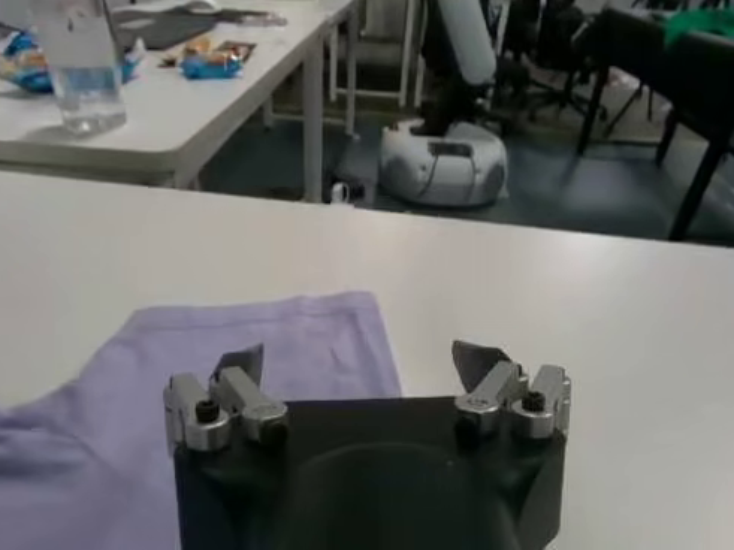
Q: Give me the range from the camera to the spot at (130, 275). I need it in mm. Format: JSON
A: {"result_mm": 341}
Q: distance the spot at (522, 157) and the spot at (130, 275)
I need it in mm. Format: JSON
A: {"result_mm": 2785}
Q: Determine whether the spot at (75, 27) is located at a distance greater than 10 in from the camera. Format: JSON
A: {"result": true}
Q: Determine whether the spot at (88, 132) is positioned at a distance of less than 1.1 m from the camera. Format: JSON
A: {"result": true}
